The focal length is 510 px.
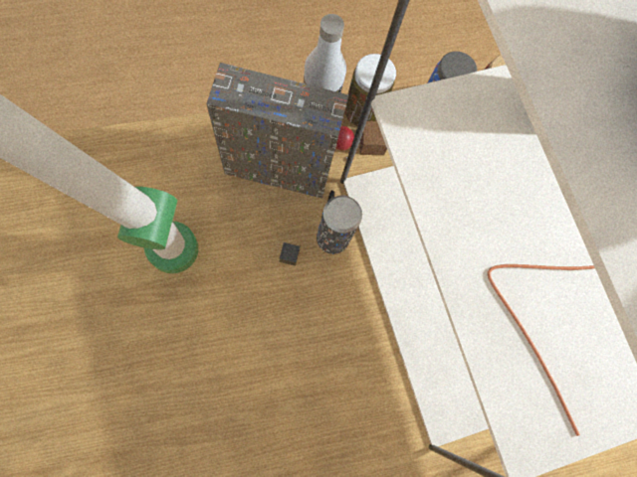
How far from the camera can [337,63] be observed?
702mm

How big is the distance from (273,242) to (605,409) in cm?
49.0

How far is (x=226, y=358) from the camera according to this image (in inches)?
29.63

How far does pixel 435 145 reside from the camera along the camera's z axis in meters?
0.574

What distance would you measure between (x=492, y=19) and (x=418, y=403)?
57.5cm

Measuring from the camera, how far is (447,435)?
74.0 centimetres

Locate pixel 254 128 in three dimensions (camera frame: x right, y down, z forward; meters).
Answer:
(-0.081, -0.138, 0.644)

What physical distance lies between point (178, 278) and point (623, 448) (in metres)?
0.714

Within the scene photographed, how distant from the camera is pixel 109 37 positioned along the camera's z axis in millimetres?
1672

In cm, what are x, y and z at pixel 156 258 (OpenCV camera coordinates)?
(-23.6, 3.0, 74.7)

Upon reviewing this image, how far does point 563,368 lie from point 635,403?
0.079 m

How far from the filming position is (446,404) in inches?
29.58

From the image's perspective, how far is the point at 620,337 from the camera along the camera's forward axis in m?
0.534

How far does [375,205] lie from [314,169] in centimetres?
14.7

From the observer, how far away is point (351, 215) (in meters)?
0.683

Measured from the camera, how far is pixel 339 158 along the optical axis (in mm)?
849

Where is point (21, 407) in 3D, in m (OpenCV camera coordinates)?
(-0.414, 0.236, 0.714)
